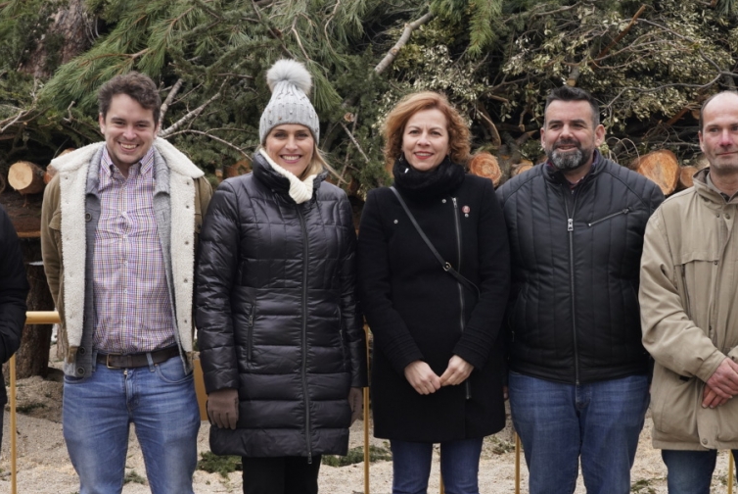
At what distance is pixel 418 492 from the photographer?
421 cm

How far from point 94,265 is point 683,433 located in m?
2.08

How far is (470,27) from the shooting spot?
8.06 metres

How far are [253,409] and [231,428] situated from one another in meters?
0.10

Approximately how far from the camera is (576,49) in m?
8.00

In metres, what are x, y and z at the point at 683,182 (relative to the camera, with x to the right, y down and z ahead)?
(2.01, -0.41, 7.65)

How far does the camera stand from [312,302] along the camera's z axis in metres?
4.06

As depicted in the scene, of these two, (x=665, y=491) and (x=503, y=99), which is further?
(x=503, y=99)

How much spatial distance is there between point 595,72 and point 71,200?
4799 mm

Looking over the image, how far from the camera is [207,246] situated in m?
4.06

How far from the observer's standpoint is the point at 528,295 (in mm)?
4214

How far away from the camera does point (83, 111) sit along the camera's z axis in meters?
7.70

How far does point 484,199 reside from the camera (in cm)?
419

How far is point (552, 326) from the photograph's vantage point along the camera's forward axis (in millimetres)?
4169

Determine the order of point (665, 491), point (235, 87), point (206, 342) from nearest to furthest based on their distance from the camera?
point (206, 342), point (665, 491), point (235, 87)

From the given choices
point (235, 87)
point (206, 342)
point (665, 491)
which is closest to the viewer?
point (206, 342)

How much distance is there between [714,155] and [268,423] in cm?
175

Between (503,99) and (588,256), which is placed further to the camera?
(503,99)

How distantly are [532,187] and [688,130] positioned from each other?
4311mm

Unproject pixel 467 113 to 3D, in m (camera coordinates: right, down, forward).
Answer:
(0.66, -0.89, 8.05)

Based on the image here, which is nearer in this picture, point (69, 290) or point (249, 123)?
point (69, 290)

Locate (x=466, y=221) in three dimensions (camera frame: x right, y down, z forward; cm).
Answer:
(34, -9, 416)

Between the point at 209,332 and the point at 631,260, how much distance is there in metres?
1.49
